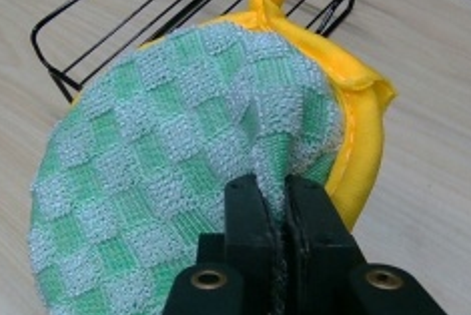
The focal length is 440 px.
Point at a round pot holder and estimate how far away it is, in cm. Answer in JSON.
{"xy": [239, 99], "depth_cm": 11.9}
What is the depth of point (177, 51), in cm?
14.0
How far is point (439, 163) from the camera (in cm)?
27.2
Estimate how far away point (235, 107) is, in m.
0.120
